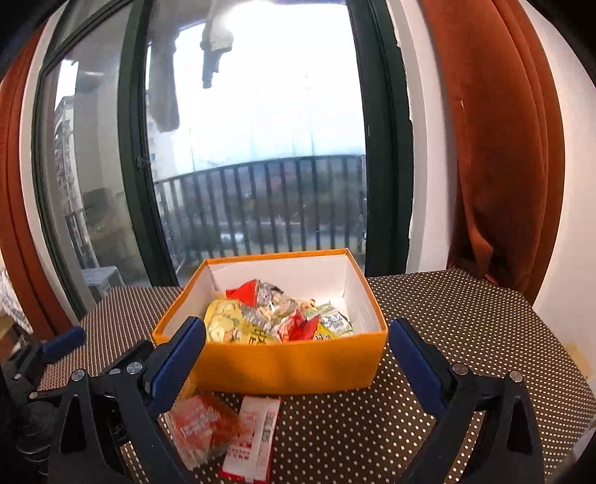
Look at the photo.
Question: What is the range offset of pixel (276, 249) behind the brown polka-dot table at (466, 327)? Roughly is fine.
Answer: 410mm

Question: From pixel (139, 292), how far is the orange box at (283, 368)? Roughly is fine.
Answer: 551mm

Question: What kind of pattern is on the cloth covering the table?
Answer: The cloth is dark brown with small pale polka dots.

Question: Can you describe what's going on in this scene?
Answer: An open orange box with a white inside sits on a dotted tablecloth, holding several colourful packets, with a couple more packets lying in front of it. Dark gripper arms with blue pads reach in from both sides. Behind the table, a large dark-framed window with reddish-brown curtains looks out onto a railing.

Question: How far from the camera would you say the red-and-white sachet at (253, 435) is? Roughly is fine.
Answer: 217mm

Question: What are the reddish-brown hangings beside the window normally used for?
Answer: Blocking light and giving privacy

